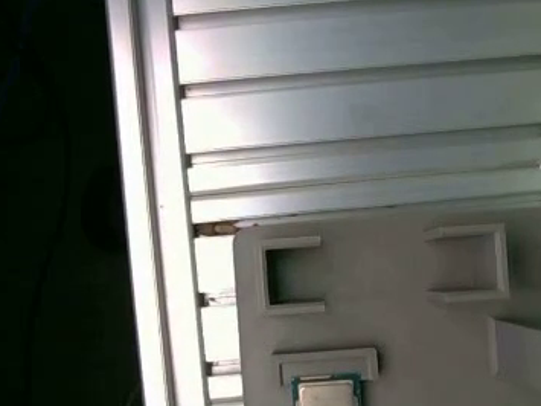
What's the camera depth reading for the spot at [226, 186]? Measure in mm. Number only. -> 353
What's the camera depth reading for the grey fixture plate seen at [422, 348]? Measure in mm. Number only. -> 332
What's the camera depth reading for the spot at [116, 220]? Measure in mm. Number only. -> 1185
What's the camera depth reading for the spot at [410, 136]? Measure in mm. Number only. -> 353
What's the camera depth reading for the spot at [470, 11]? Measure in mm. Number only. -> 357
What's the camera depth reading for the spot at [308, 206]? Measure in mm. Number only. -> 349
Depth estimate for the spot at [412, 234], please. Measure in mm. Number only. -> 340
